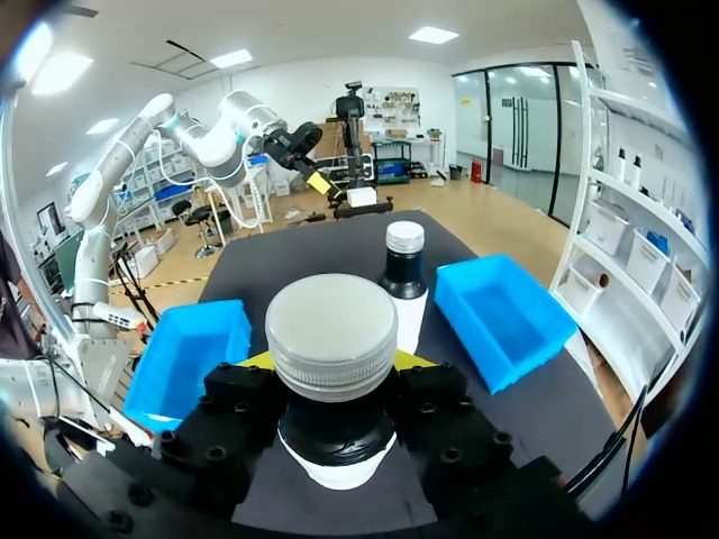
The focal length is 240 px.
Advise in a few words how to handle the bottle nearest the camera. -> Grip its sides firmly, keeping it upright.
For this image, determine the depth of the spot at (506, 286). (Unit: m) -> The distance from the camera to the spot at (506, 286) comes out to 0.4 m.
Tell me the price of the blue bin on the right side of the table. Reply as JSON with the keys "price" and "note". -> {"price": null, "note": "The price can't be told from the photo."}
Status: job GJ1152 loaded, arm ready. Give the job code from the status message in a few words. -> Job code GJ1152.
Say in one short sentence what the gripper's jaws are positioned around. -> The gripper's jaws are around a dark bottle with a white lid.
